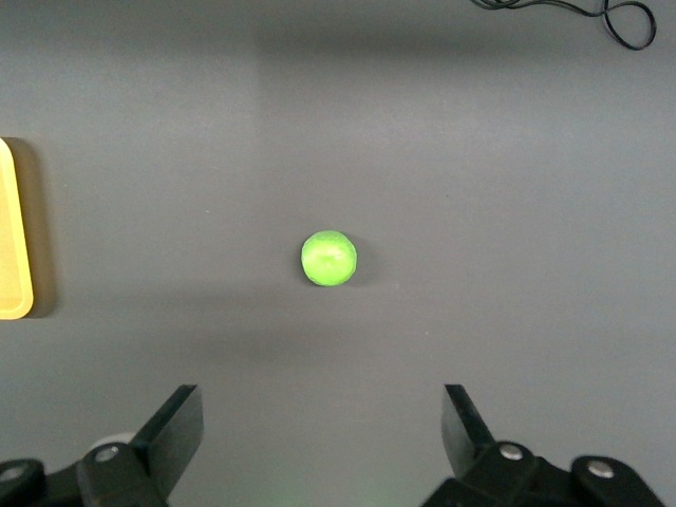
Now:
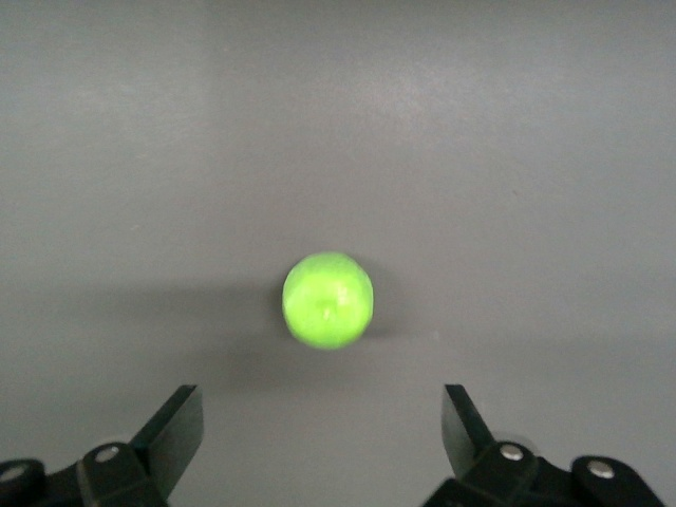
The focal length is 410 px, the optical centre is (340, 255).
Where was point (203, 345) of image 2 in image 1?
[249, 288]
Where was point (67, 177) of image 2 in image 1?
[170, 180]
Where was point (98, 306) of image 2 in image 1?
[185, 261]
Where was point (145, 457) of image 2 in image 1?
on the gripper
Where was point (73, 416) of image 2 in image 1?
[165, 331]
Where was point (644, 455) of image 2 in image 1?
[527, 367]
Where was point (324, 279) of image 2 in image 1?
[327, 244]
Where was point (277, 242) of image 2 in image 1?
[298, 224]
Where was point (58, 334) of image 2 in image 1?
[158, 278]
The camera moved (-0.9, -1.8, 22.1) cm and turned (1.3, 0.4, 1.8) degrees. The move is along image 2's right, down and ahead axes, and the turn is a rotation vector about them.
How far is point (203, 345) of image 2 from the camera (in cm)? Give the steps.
In image 1: (249, 288)
Lens distortion: small
Without the rotation = (249, 288) rotated by (-1.3, -0.4, -1.8) degrees = (247, 300)
Parallax in y = 300 - 345 = -45 px
Pixels from centre = 300 - 255 = 45 px
Depth = (focal length * move down - pixels from centre * move ahead) / parallax = (410 * (-1.8) - 45 * 22.1) / (-45) = (-738 - 994.5) / (-45) = -1732.5 / (-45) = 38.5 cm
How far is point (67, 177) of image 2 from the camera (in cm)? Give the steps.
In image 1: (170, 180)
Lens distortion: small
Without the rotation = (170, 180) rotated by (-1.3, -0.4, -1.8) degrees = (165, 195)
Parallax in x = 165 - 67 = 98 px
Pixels from centre = 165 - 340 = -175 px
Depth = (focal length * move right - pixels from centre * move ahead) / parallax = (410 * (-0.9) - (-175) * 22.1) / 98 = (-369 - (-3867.5)) / 98 = 3498.5 / 98 = 35.7 cm
